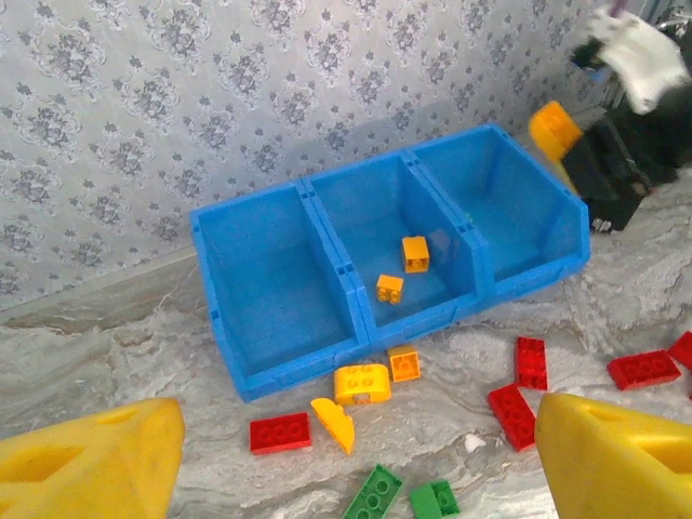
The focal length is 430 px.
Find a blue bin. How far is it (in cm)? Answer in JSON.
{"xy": [294, 253], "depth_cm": 63.4}
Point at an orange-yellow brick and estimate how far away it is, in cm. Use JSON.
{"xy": [404, 361], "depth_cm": 49.6}
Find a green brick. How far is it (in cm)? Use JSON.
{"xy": [378, 492], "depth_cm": 41.0}
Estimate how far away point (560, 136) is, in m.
0.363
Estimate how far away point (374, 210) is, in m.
0.649
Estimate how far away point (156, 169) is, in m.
0.571
